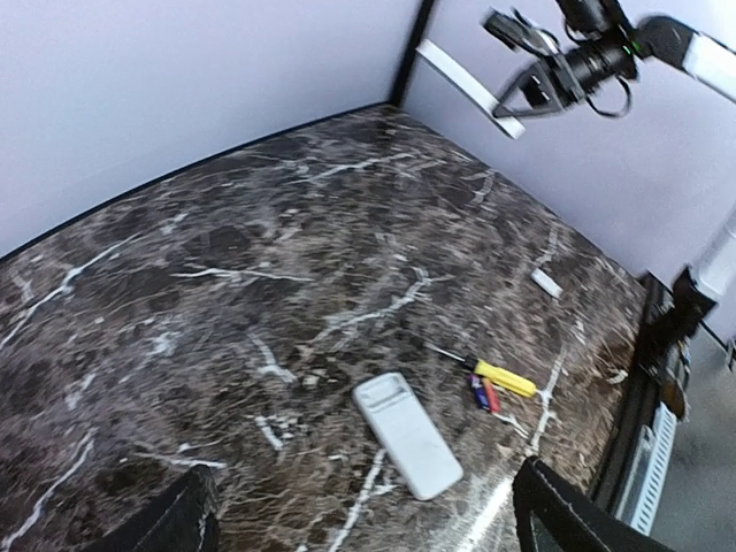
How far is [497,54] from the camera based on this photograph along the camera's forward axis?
0.719 m

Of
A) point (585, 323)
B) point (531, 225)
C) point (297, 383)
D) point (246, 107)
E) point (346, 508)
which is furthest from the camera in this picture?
point (531, 225)

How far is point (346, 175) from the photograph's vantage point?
632 mm

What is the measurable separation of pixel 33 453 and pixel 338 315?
1.198 ft

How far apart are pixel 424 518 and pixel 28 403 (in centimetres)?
40.9

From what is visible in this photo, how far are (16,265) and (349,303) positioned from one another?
43.8 centimetres

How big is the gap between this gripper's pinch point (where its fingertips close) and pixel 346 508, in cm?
27.2

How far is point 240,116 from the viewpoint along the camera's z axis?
603 millimetres

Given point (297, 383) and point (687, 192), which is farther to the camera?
point (687, 192)

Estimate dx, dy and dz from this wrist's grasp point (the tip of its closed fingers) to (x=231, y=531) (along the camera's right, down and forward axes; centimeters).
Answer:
(-11.0, 16.3, 18.4)

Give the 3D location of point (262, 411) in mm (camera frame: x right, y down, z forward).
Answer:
(-92, 129, 358)

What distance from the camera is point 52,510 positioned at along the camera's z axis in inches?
9.22

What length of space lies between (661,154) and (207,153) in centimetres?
84.0

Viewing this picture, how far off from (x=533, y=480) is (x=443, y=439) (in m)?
0.323

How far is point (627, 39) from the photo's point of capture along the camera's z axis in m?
0.329

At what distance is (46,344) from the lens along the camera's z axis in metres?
0.330

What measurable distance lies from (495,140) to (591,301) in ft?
1.426

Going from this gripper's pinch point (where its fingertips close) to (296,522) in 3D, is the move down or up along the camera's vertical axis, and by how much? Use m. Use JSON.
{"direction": "down", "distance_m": 0.160}

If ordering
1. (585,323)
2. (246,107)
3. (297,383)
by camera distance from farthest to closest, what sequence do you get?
(246,107) > (585,323) > (297,383)

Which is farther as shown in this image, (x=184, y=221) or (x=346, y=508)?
(x=184, y=221)

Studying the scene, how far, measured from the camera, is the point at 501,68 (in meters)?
0.729

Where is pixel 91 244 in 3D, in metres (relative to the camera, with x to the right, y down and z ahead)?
(-0.342, -0.042, 0.425)

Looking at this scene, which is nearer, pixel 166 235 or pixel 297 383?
pixel 297 383

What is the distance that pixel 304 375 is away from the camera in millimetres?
394

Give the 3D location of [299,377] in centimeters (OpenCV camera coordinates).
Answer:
(-6.0, 10.2, 39.1)

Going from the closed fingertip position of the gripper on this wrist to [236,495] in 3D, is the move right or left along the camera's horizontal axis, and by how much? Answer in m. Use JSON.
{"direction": "left", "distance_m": 0.110}

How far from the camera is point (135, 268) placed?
1.382ft
